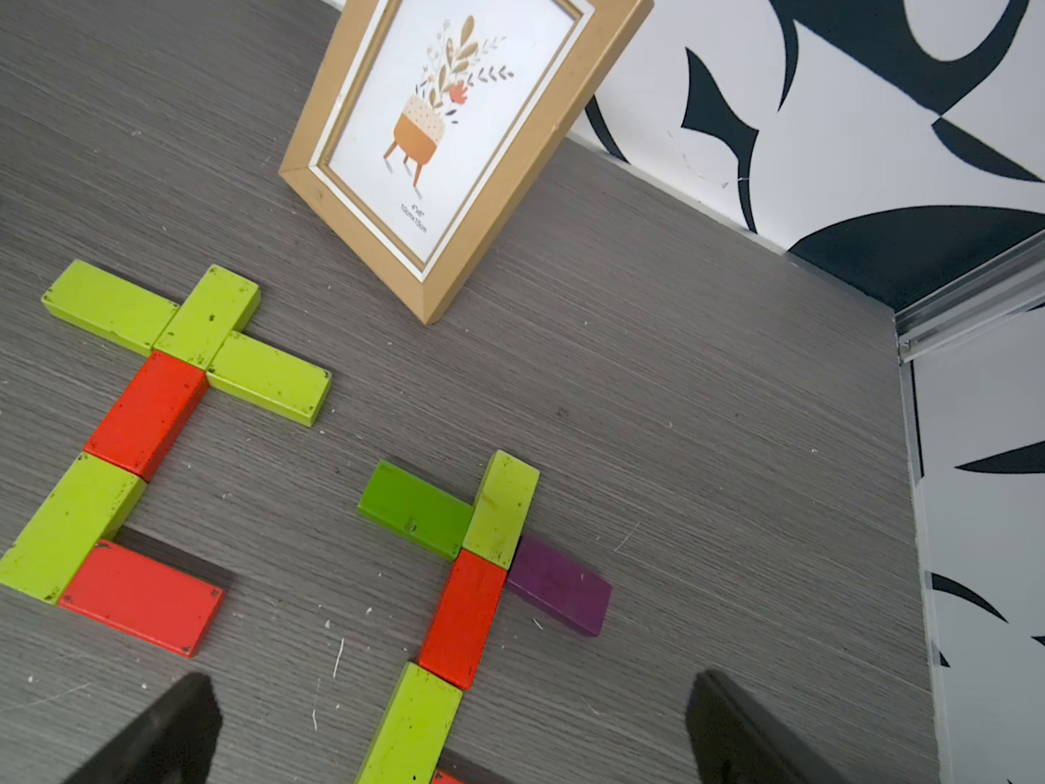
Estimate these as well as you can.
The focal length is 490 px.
What's the grasp width for the purple block seen at x=548, y=580?

The purple block seen at x=548, y=580 measures 3.1 cm across.

